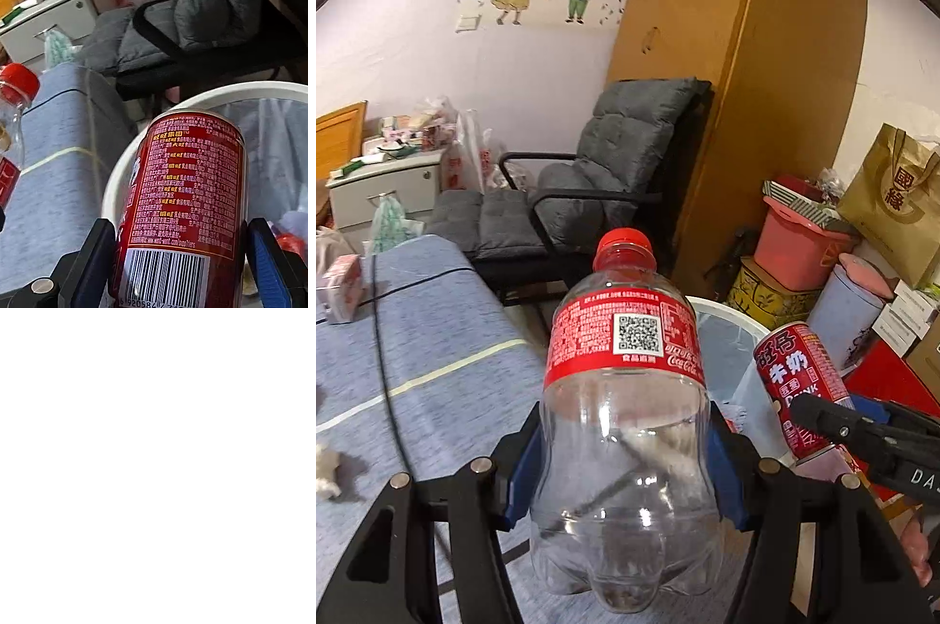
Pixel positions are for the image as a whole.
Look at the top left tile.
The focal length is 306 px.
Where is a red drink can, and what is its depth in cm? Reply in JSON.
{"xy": [185, 214], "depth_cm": 10.1}
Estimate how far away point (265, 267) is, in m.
0.093
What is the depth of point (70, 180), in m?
0.292
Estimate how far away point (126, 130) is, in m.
0.553
